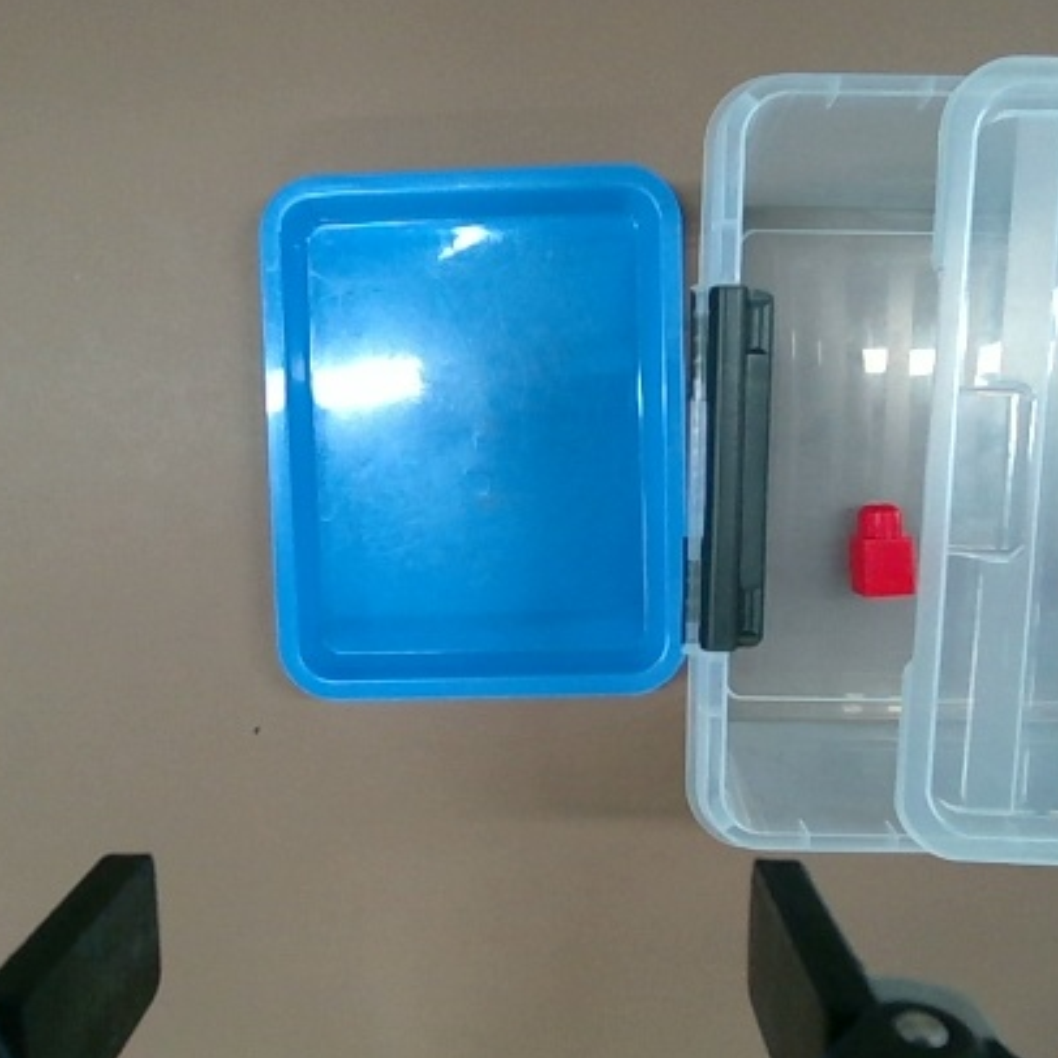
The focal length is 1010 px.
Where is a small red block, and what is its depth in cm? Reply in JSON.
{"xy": [882, 551], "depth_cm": 62.8}
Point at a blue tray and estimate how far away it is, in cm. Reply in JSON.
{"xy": [475, 324], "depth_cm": 65.6}
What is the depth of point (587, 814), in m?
0.68
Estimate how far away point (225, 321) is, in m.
0.66
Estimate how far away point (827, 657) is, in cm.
67.0
